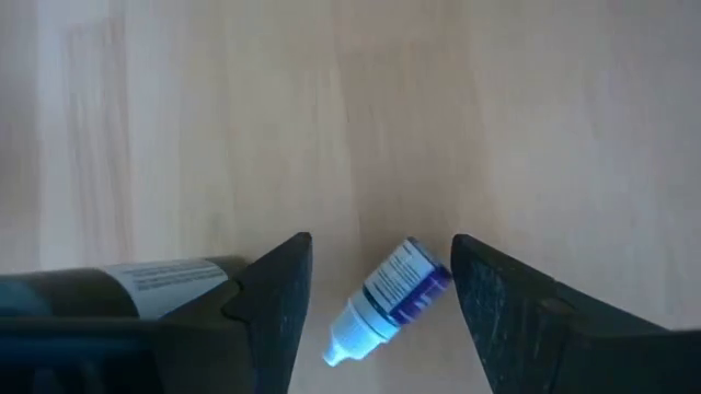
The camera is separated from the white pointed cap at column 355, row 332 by 4.0 inches.
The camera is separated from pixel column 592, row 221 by 4.2 inches.
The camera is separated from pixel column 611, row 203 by 4.2 inches.
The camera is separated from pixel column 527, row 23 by 4.6 inches.
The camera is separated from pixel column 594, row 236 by 4.2 inches.
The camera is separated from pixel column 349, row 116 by 4.9 inches.
